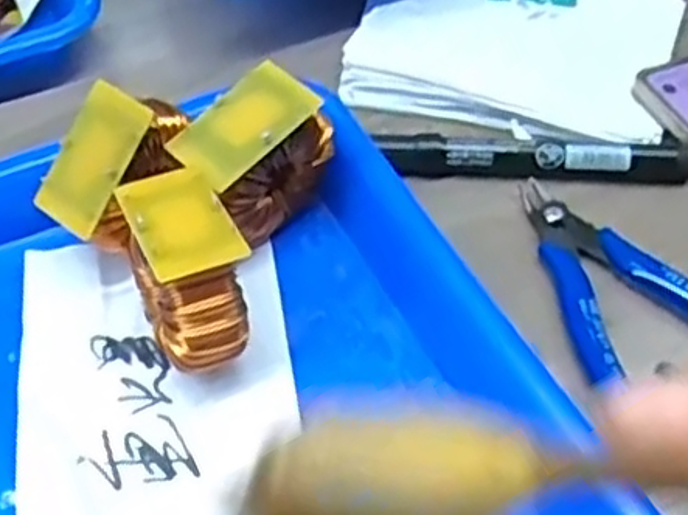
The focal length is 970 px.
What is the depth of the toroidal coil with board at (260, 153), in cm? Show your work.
Edge pixels: (215, 192), (321, 100)
Real size ≈ 5.2 cm
Size in pixels = √((321 − 215)² + (192 − 100)²) = 140 px
Depth = focal length × real size ÷ size in pixels = 970 × 5.2 ÷ 140 = 36.0 cm
